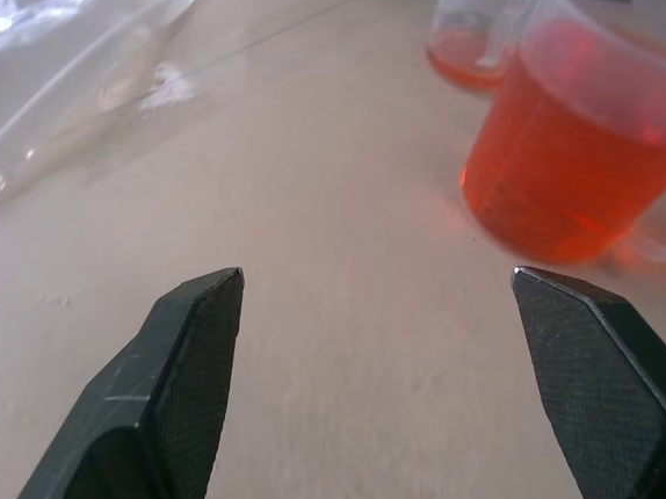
* **the surface at x=420, y=335 camera distance (inches):** 6.9
* **distant one of the surface at x=492, y=478, the surface at x=124, y=98:** surface at x=124, y=98
* **the surface at x=294, y=482 camera depth (inches):** 5.6
* **less depth (the surface at x=551, y=400 vs the surface at x=8, y=411):** surface at x=551, y=400
